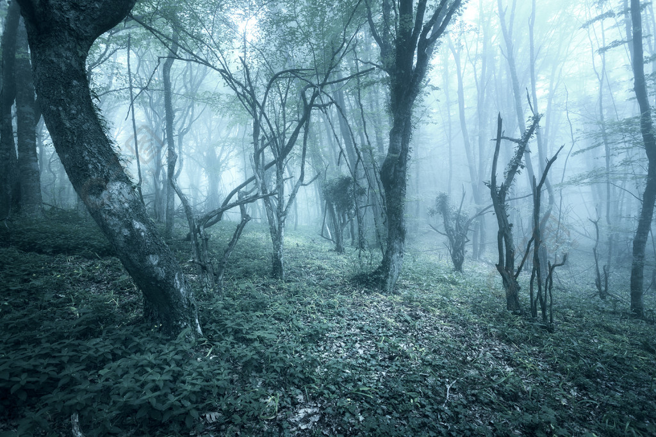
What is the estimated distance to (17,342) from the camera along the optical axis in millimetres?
2836

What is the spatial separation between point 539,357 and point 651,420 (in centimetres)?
120

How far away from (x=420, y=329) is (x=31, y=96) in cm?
1162

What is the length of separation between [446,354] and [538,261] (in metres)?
2.77

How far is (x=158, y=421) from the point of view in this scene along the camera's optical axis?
2447 mm

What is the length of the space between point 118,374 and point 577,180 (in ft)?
43.8

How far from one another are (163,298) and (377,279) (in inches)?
184

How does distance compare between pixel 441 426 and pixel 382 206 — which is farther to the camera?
pixel 382 206

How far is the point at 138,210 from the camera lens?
3.16 metres

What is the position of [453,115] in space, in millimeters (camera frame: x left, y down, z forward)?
(-14494, -11937, 32125)

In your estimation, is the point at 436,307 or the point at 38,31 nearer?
the point at 38,31

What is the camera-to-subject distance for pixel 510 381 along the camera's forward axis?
11.9 feet

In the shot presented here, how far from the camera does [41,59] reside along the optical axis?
2.84 metres

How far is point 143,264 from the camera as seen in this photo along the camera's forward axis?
3.10 meters

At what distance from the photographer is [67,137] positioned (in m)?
2.91

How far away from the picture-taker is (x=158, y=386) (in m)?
2.59

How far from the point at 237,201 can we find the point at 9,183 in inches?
290

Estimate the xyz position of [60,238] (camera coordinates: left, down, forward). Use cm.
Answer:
(550, 41, 571)

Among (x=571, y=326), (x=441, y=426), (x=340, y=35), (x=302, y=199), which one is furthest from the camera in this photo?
(x=302, y=199)

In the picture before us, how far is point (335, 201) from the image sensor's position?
11.7 metres

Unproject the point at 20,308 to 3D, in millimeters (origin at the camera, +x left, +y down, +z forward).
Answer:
(3920, 1142, 3535)

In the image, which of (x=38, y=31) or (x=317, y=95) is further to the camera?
(x=317, y=95)

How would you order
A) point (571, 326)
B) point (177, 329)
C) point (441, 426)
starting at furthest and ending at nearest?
point (571, 326) → point (177, 329) → point (441, 426)
